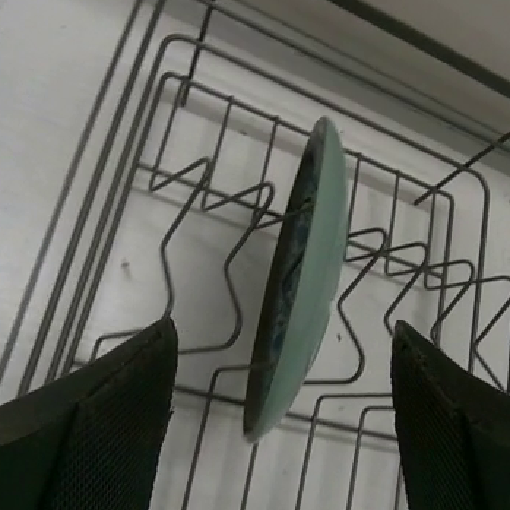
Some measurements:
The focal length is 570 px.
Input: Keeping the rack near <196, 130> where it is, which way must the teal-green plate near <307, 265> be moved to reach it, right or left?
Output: left
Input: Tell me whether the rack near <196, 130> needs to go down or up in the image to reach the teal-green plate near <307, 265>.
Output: down
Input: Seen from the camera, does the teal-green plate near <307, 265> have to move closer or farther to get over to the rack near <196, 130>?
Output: farther
